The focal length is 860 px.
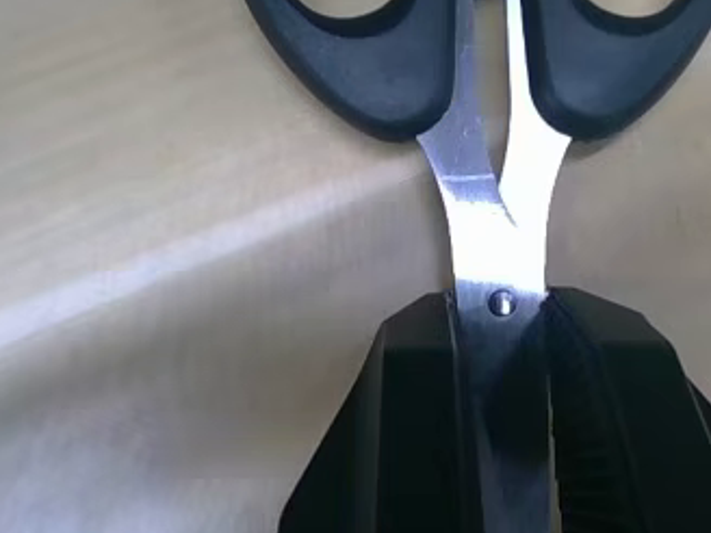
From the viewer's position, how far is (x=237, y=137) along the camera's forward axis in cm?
11.2

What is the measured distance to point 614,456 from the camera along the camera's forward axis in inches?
2.70

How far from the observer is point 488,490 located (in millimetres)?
97

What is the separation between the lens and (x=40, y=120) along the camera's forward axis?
110 mm

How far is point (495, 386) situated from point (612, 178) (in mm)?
36

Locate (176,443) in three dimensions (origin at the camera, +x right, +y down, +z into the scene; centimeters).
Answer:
(-2.1, 2.1, 10.6)

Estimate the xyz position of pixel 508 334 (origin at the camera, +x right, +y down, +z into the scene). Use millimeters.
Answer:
(18, 8, 100)

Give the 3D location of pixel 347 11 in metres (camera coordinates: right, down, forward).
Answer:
(-0.001, -0.035, 0.116)

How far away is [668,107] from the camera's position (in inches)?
4.61

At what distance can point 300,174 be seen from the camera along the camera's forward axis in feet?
0.367

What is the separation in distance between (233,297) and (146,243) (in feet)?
0.042

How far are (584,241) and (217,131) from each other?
0.051 m

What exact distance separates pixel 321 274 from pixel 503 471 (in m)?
0.033

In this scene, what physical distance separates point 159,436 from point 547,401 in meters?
0.047

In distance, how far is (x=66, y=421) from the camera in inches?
4.16

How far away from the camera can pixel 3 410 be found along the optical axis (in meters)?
0.105

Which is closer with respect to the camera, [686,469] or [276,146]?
[686,469]

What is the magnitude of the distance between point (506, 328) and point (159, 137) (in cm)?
5.0

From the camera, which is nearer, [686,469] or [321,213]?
[686,469]

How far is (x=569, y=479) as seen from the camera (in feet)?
0.276

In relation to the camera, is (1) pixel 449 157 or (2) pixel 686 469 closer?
(2) pixel 686 469
